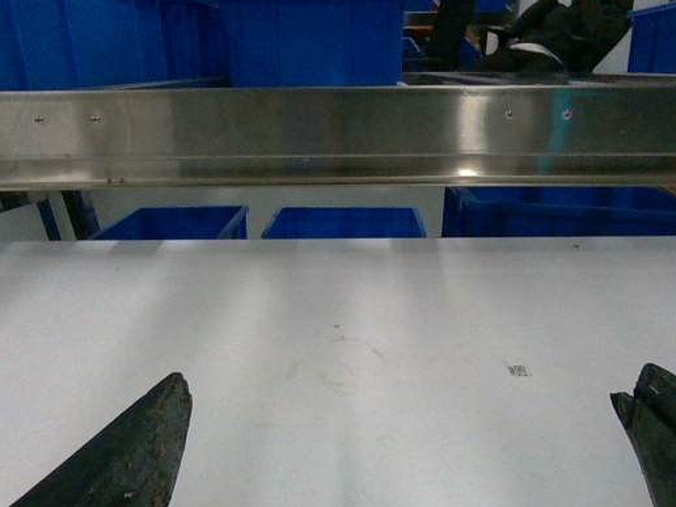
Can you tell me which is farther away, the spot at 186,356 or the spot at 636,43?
The spot at 636,43
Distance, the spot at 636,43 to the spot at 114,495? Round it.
Roughly 148 centimetres
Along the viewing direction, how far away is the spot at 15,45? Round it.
Roughly 55 centimetres
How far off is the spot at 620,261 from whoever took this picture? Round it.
Roughly 56 centimetres
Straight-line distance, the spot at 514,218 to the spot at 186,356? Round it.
Roughly 63 centimetres
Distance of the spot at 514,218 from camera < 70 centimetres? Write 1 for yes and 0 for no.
0
